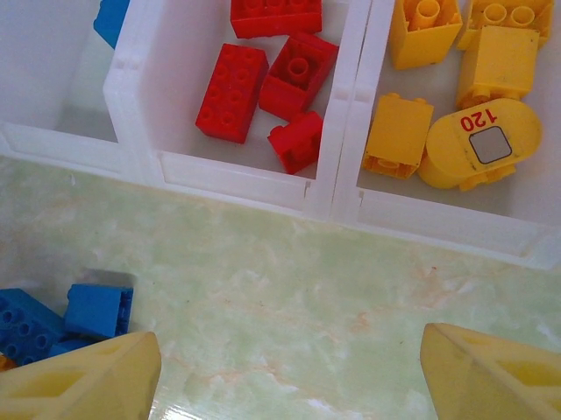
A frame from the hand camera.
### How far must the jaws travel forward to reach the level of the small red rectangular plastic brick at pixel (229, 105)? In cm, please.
16.9 centimeters

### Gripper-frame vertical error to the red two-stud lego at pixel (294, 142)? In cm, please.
2.5 centimeters up

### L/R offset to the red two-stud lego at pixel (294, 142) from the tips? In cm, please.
0.5 centimeters to the right

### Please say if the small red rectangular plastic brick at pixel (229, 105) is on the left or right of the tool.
left

